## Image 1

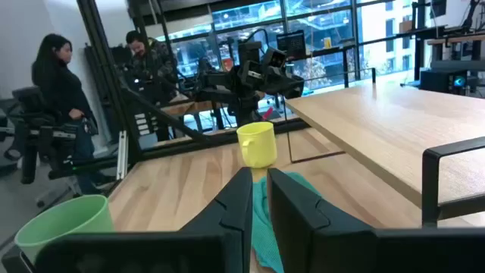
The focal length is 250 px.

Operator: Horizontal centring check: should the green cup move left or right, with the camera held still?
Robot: Right.
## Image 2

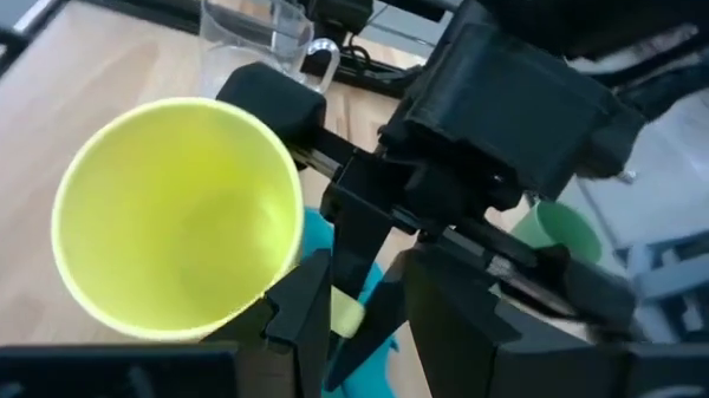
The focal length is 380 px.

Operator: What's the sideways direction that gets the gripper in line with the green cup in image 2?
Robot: Right.
